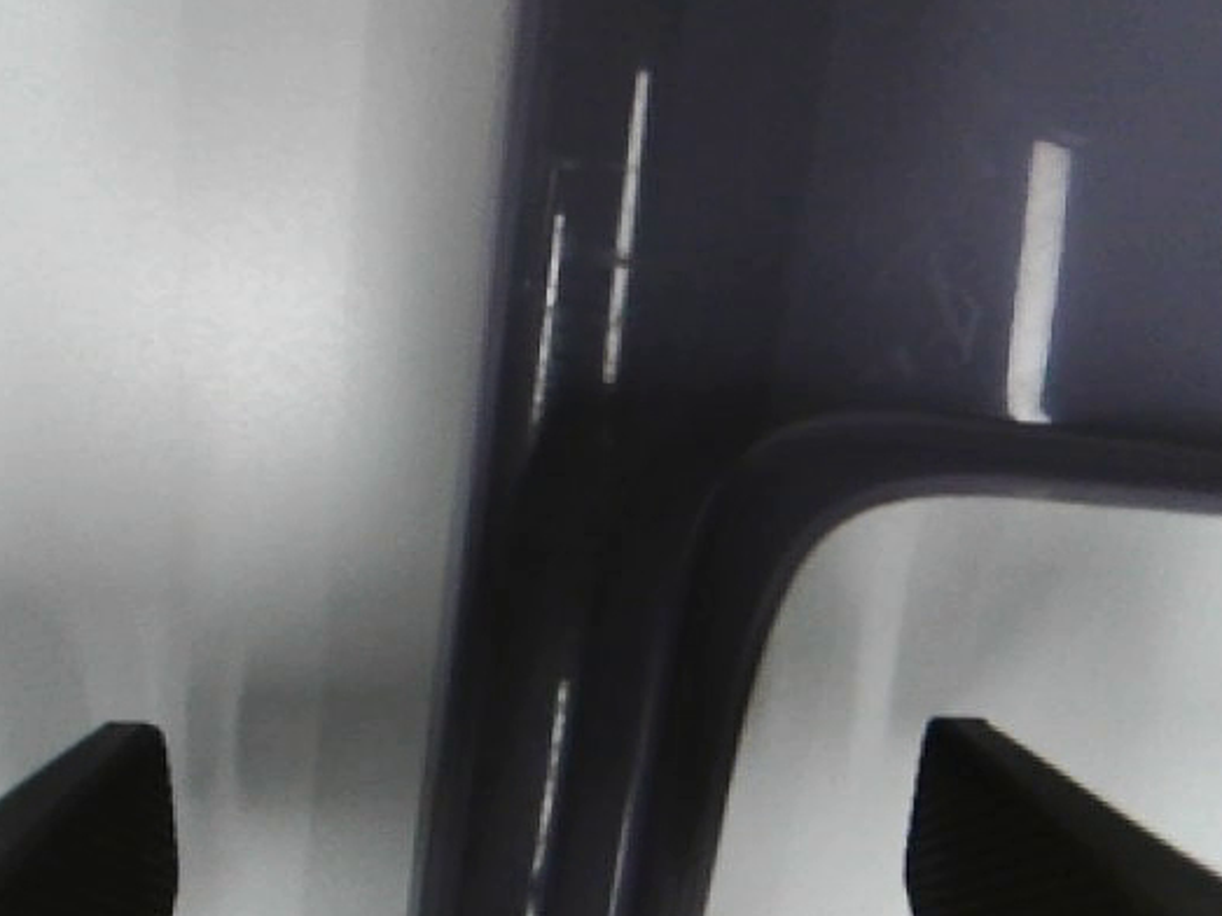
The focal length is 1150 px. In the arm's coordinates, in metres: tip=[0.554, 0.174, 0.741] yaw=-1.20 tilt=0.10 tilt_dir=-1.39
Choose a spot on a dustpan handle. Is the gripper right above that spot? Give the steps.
Dustpan handle: pixel (573, 692)
Going straight down, the gripper lands at: (514, 647)
Offset right in the picture ≈ 0.008 m
Offset up in the picture ≈ -0.007 m
Picture right, in the arm's axes = (cos(yaw), sin(yaw)) = (cos(-1.20), sin(-1.20)) = (0.362, -0.932)
Picture up, in the arm's axes = (-sin(yaw), cos(yaw)) = (0.932, 0.362)
Move = offset right × picture right + offset up × picture up = 0.008 × (0.362, -0.932) + (-0.007) × (0.932, 0.362) = (-0.004, -0.010) m
Target = tip + move = (0.554, 0.174) + (-0.004, -0.010) = (0.550, 0.164) m
Distance to move = √((-0.004)² + (-0.010)²) = 0.011 m
Lined up (within 0.02 m)? 0.011 < 0.02, so yes
